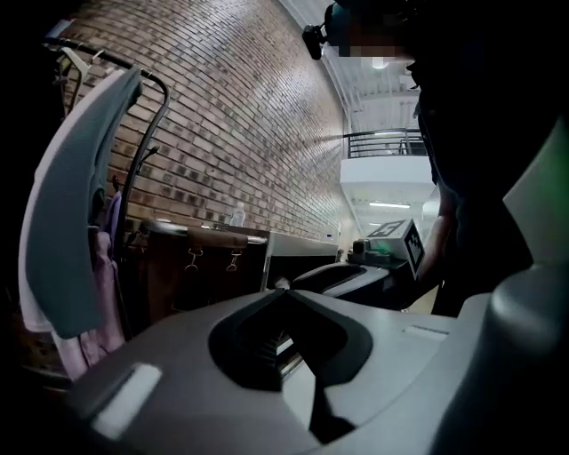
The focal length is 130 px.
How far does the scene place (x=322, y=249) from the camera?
2.473ft

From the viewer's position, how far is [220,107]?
0.618 m

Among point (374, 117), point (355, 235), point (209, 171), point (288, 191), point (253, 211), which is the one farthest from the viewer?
point (355, 235)

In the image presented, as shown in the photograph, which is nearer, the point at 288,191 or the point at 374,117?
the point at 288,191

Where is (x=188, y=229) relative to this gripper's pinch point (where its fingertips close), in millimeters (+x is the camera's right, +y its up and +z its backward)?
(-204, 47, -131)

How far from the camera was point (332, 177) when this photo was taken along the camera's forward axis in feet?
7.945

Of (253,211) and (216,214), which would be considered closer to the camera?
(216,214)

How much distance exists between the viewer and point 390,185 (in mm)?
2320

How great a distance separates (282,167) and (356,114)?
453.8cm

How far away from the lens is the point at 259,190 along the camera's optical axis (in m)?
0.980

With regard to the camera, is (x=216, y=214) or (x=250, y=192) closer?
(x=216, y=214)

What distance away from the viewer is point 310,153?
1600mm

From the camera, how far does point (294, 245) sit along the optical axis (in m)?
0.527

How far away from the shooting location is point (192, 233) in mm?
245

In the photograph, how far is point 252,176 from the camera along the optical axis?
913mm

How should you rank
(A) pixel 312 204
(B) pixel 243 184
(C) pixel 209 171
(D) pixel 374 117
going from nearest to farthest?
(C) pixel 209 171 → (B) pixel 243 184 → (A) pixel 312 204 → (D) pixel 374 117

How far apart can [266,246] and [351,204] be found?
4.278 meters

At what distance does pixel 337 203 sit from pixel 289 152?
195.3 cm

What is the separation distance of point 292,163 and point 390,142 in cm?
298.9

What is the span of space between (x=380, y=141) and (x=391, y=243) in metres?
3.929

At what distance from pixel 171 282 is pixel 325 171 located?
2.335 m

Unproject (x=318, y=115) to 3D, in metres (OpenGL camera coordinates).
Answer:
(0.555, 1.775, -1.761)

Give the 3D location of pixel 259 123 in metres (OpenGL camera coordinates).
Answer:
(-0.193, 0.803, -0.882)

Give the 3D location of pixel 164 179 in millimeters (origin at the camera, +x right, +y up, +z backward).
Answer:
(-549, 219, -481)

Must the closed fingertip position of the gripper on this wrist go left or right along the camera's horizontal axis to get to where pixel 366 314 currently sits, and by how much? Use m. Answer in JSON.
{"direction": "right", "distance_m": 0.031}

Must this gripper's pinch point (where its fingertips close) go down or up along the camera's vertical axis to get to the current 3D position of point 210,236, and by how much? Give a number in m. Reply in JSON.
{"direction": "up", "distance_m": 0.030}

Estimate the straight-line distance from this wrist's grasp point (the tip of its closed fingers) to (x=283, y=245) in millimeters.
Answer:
361
